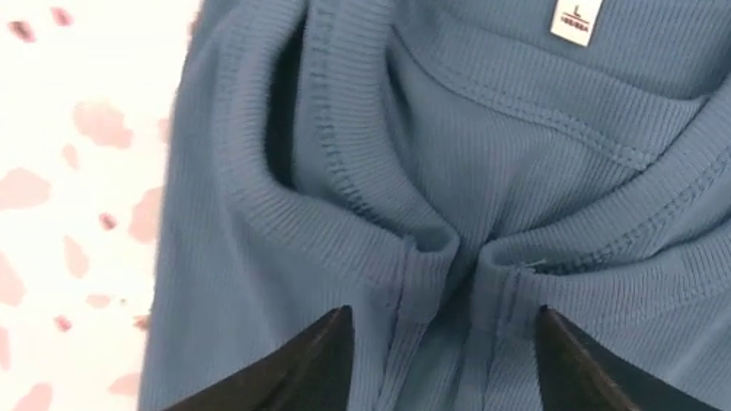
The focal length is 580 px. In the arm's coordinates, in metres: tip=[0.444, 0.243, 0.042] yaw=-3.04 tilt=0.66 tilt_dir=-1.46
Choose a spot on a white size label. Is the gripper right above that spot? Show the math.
White size label: at (578, 9)
Spot straight below the gripper: (444, 306)
Error right in the picture ≈ 0.036 m
Error up in the picture ≈ 0.081 m
Picture right, in the arm's axes = (cos(yaw), sin(yaw)) = (cos(-3.04), sin(-3.04)) = (-0.995, -0.101)
Picture up, in the arm's axes = (-sin(yaw), cos(yaw)) = (0.101, -0.995)
Move = error right × picture right + error up × picture up = 0.036 × (-0.995, -0.101) + 0.081 × (0.101, -0.995) = (-0.028, -0.084) m
Target = tip + move = (0.444, 0.243) + (-0.028, -0.084) = (0.416, 0.159) m
Length of the move = √((-0.028)² + (-0.084)²) = 0.089 m
Lined up (within 0.02 m)? 0.089 ≥ 0.02, so no
